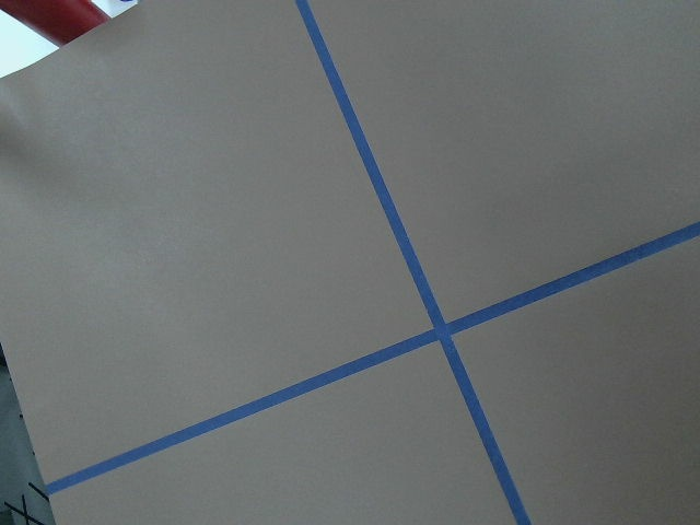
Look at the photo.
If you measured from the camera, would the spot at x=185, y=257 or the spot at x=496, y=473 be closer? In the depth comparison of the spot at x=185, y=257 and the spot at x=496, y=473, the closer one is the spot at x=496, y=473.
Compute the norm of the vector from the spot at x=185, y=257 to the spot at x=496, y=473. Taking depth into account, the spot at x=185, y=257 and the spot at x=496, y=473 are 12.7in apart.
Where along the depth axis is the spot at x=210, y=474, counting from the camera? Looking through the camera, the spot at x=210, y=474 is about 17.5in away.
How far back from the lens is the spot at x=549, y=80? Looking through the camera, the spot at x=549, y=80 is about 16.4in away.
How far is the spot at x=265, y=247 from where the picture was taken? The camera sees the spot at x=265, y=247 at a depth of 17.8in.
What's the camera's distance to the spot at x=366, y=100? The scene depth at the spot at x=366, y=100 is 17.5in.
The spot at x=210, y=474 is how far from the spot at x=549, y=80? Going straight from the spot at x=549, y=80 to the spot at x=210, y=474 covers 17.3in.
